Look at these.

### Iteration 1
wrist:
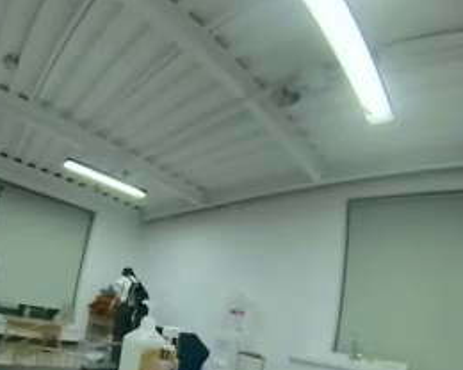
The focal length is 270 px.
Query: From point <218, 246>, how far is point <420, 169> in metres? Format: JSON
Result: {"estimate_m": 2.83}
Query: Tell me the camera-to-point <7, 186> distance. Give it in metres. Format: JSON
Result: {"estimate_m": 3.79}
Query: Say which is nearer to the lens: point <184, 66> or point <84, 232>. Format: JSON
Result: {"estimate": "point <184, 66>"}

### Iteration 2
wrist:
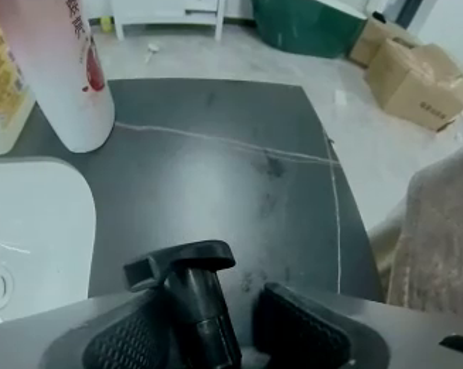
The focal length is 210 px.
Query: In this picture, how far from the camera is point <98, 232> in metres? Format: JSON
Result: {"estimate_m": 0.12}
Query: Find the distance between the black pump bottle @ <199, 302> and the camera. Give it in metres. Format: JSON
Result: {"estimate_m": 0.09}
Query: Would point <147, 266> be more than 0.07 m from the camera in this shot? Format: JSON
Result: {"estimate": true}

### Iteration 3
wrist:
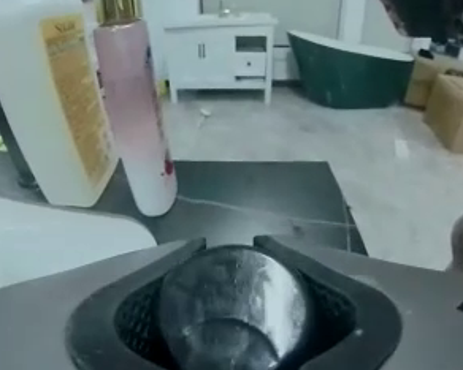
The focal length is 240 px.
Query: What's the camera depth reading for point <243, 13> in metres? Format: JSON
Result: {"estimate_m": 2.10}
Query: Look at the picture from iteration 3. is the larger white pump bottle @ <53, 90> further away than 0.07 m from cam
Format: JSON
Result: {"estimate": true}
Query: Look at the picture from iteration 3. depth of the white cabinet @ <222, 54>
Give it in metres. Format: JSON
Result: {"estimate_m": 1.98}

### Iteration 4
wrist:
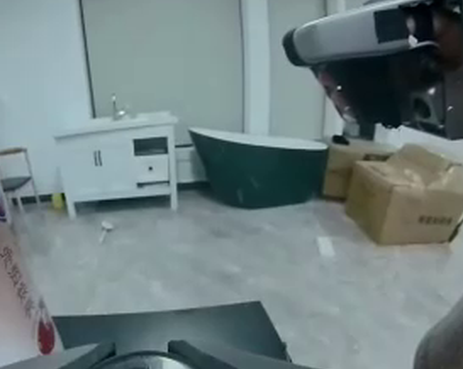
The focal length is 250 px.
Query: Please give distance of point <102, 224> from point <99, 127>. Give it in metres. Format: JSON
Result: {"estimate_m": 0.82}
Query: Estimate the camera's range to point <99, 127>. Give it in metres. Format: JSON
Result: {"estimate_m": 1.90}
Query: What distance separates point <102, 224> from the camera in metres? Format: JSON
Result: {"estimate_m": 1.89}
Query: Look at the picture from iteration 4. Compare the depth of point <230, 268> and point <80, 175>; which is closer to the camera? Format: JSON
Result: {"estimate": "point <230, 268>"}
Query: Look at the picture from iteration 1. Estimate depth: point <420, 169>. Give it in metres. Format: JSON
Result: {"estimate_m": 2.62}
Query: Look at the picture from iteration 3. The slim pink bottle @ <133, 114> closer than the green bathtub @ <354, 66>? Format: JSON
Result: {"estimate": true}
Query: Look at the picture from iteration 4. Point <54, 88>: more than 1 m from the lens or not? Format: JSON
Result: {"estimate": true}
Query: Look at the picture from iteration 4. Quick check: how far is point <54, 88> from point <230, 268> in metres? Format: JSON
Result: {"estimate_m": 2.31}
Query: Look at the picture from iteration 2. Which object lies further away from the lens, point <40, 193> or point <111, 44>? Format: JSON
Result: {"estimate": "point <111, 44>"}
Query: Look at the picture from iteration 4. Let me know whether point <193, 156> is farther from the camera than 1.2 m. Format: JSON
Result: {"estimate": true}
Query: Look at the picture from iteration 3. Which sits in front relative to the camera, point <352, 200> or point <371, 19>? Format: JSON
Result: {"estimate": "point <352, 200>"}
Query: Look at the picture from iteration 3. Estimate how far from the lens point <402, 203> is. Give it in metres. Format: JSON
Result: {"estimate_m": 1.19}
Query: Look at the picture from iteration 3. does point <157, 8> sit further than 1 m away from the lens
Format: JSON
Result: {"estimate": true}
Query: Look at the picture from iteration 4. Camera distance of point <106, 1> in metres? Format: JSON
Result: {"estimate_m": 2.09}
